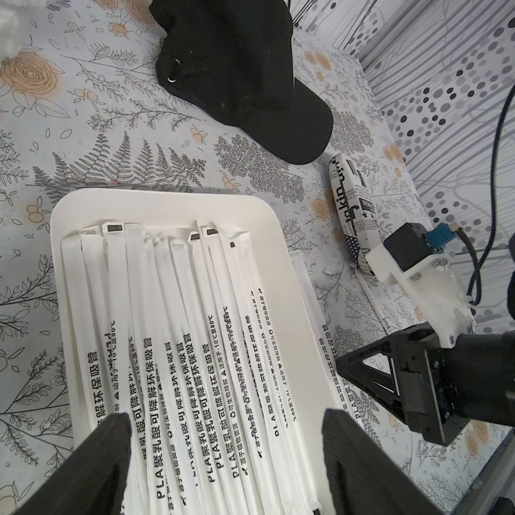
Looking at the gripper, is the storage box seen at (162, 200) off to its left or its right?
left
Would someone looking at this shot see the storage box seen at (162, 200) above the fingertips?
yes
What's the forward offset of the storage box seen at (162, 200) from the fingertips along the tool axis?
roughly 16 cm
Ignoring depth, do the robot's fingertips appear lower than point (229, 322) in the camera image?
yes
